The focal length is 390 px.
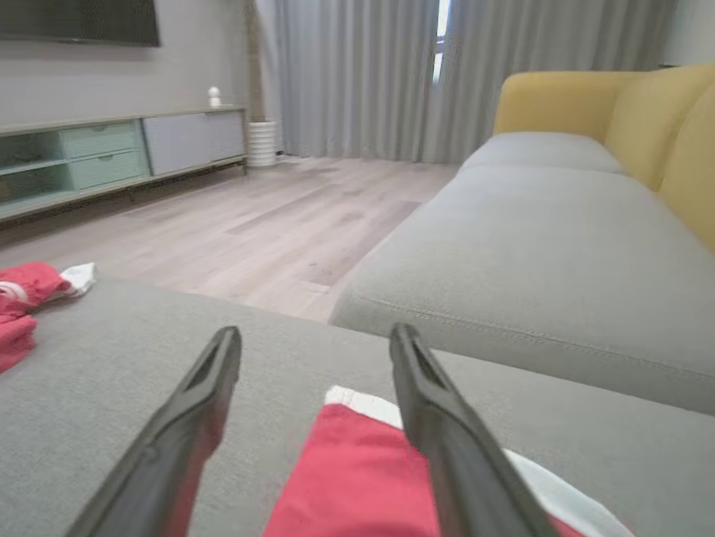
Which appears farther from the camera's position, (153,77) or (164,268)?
(153,77)

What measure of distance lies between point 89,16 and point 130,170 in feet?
2.69

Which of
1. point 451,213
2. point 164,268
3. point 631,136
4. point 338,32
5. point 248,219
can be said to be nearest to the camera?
point 451,213

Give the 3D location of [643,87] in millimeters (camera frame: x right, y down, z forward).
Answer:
(1170, -739, 1785)

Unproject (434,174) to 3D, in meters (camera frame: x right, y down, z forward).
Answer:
(0.569, -0.705, 3.140)

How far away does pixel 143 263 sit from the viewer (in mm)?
1493

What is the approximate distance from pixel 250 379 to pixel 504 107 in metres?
2.68

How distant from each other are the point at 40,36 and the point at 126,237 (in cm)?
109.9

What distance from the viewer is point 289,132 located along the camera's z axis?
156.43 inches

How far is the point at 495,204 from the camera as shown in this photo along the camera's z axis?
34.83 inches

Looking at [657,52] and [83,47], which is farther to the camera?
[657,52]

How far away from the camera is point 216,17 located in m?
2.99

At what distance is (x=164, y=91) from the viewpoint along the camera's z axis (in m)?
2.64

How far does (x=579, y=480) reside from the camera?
0.776ft

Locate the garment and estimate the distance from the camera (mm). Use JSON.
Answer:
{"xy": [356, 482], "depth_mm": 186}

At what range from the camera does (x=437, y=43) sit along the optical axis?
3.31 meters

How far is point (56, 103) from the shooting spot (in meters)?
1.99

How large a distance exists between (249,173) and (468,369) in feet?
10.13
